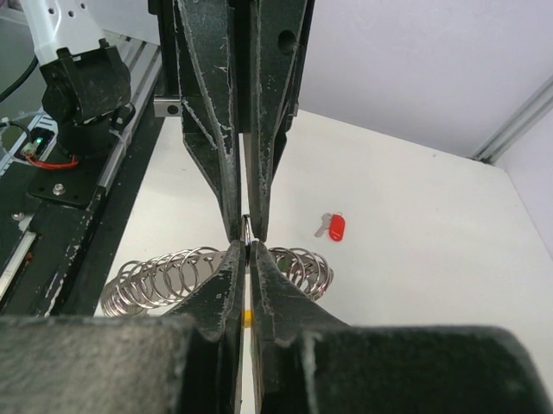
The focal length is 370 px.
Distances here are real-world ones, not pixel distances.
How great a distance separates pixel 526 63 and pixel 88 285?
32.39 inches

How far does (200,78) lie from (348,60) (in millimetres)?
636

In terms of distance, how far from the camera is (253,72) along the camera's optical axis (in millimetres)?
153

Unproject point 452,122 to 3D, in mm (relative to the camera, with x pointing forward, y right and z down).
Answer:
(821, 376, -181)

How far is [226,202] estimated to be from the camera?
0.150 m

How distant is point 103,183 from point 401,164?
523 millimetres

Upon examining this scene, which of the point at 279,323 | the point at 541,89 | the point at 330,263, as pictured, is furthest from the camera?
the point at 541,89

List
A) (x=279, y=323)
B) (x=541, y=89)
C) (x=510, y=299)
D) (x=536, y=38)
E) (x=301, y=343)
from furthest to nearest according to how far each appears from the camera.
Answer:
1. (x=541, y=89)
2. (x=536, y=38)
3. (x=510, y=299)
4. (x=279, y=323)
5. (x=301, y=343)

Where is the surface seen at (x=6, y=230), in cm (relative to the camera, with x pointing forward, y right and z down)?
(38.4, -29.5, 2.6)

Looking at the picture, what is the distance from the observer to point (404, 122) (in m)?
0.820

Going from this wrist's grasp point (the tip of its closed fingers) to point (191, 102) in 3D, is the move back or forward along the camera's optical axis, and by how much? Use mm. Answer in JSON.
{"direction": "forward", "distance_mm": 33}

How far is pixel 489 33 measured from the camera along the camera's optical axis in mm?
674

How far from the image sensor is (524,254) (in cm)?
66.3

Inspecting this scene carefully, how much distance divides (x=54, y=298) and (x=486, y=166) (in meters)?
0.818

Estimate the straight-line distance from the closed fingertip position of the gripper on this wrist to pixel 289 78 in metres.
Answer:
0.074

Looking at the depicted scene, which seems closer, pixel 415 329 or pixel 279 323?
pixel 415 329

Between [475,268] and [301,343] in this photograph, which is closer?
[301,343]

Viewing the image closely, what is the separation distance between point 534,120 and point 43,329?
0.934 metres

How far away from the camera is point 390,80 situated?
747 millimetres

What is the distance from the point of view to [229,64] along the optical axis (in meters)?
0.147

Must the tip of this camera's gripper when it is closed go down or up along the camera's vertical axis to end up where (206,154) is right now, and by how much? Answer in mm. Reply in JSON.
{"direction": "up", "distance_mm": 43}

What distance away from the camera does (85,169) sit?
46.2cm

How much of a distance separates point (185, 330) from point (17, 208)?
1.540 ft

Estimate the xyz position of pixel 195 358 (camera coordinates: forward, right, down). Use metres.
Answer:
(0.034, -0.008, 0.014)

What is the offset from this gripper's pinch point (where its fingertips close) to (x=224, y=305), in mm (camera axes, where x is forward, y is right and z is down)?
(-66, 0, 5)

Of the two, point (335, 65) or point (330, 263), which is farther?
point (335, 65)

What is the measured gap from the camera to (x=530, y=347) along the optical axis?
1.759 feet
